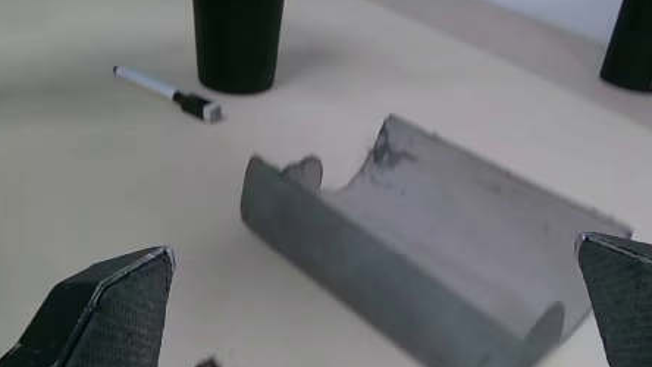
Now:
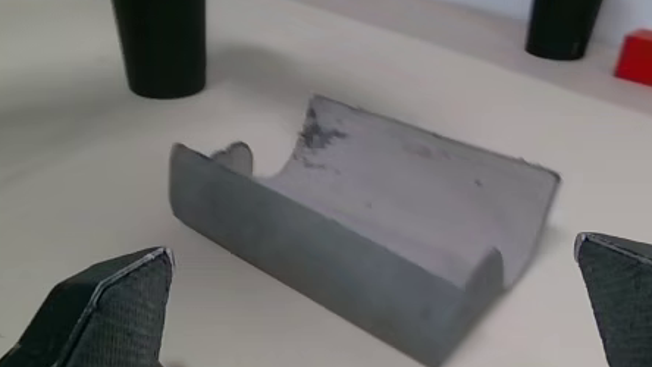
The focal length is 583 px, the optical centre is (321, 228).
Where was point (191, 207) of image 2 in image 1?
[262, 218]
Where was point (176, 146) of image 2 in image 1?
[254, 159]
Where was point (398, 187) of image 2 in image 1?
[463, 218]
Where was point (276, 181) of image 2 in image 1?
[343, 196]
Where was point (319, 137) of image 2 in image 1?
[389, 156]
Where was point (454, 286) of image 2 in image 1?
[515, 337]
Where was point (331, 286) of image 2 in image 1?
[391, 317]
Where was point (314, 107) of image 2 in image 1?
[388, 127]
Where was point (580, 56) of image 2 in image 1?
out of view
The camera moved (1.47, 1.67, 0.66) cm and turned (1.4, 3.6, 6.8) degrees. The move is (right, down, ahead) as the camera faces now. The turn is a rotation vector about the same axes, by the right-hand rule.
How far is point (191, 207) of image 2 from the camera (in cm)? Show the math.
In image 1: (262, 218)
Lens distortion: small
Corrected for the turn = (262, 218) rotated by (-1.4, -3.6, -6.8) degrees = (225, 241)
Disparity in x = 225 - 191 = 34 px
Pixels from centre = 225 - 321 = -96 px
Depth = (focal length * move right - pixels from centre * move ahead) / disparity = (583 * 1.47 - (-96) * 0.66) / 34 = (857.01 - (-63.36)) / 34 = 920.37 / 34 = 27.1 cm
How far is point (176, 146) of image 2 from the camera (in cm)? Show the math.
In image 1: (254, 159)
Lens distortion: small
Corrected for the turn = (254, 159) rotated by (-1.4, -3.6, -6.8) degrees = (210, 183)
Disparity in y = 183 - 146 = 37 px
Pixels from centre = 183 - 228 = -45 px
Depth = (focal length * move down - pixels from centre * move ahead) / disparity = (583 * 1.67 - (-45) * 0.66) / 37 = (973.61 - (-29.7)) / 37 = 1003.31 / 37 = 27.1 cm
